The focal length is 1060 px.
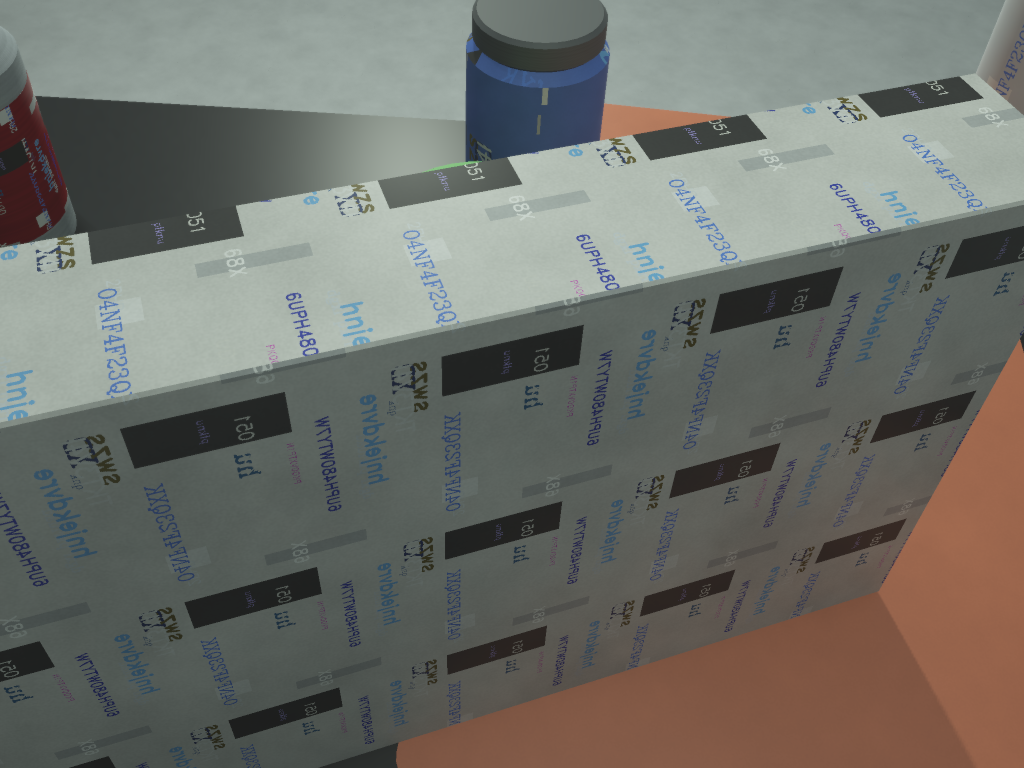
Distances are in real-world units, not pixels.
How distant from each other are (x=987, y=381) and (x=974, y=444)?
0.517 ft

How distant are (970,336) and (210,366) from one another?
0.206 m

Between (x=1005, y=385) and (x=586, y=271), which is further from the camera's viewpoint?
(x=1005, y=385)

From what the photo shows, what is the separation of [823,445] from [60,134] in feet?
1.531

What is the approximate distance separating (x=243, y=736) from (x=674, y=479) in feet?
0.499

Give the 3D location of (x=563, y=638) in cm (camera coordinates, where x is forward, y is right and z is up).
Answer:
(34.6, 1.7, -8.3)

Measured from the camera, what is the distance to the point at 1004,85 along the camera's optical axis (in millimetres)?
525

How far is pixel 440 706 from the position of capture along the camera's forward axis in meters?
0.352

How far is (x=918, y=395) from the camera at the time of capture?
31.0 centimetres

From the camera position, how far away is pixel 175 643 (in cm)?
27.3

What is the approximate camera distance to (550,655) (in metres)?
0.352

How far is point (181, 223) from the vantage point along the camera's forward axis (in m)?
0.242

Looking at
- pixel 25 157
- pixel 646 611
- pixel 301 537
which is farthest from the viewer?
pixel 25 157

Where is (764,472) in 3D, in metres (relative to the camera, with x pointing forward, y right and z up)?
(0.312, 0.074, -0.026)

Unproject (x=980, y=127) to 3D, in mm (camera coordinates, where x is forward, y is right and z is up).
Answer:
(280, 124, 68)

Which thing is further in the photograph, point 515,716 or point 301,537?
point 515,716

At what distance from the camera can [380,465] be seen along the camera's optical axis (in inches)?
9.78

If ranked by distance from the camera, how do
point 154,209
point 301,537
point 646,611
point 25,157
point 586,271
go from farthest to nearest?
point 154,209
point 25,157
point 646,611
point 301,537
point 586,271

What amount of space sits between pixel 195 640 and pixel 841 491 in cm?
20.0

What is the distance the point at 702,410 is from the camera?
27.7 cm

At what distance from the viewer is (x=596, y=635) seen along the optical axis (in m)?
0.353

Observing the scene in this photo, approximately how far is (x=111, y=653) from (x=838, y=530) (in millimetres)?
230

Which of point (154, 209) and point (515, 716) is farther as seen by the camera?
point (154, 209)
